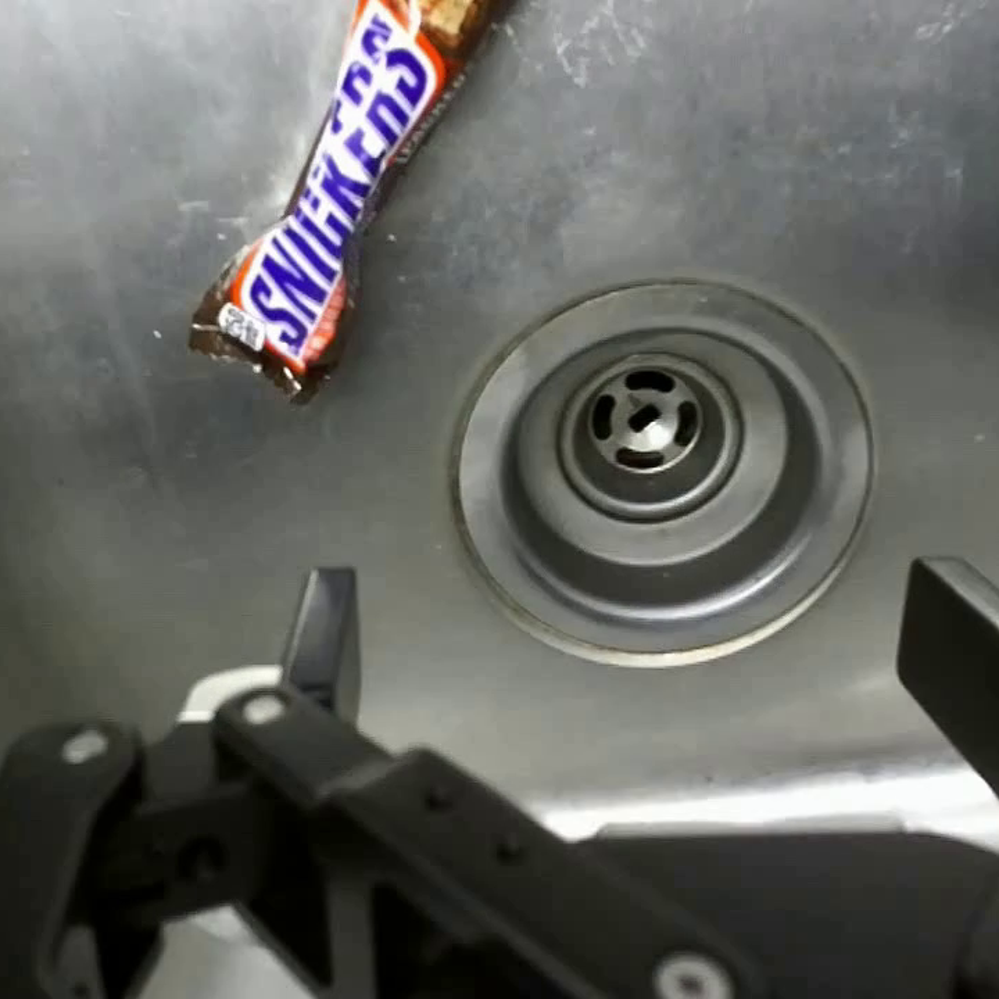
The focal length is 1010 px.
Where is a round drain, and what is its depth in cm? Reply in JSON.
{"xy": [661, 459], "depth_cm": 31.6}
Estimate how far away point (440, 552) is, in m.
0.301
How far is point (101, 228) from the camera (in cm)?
25.9
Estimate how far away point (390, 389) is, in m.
0.278
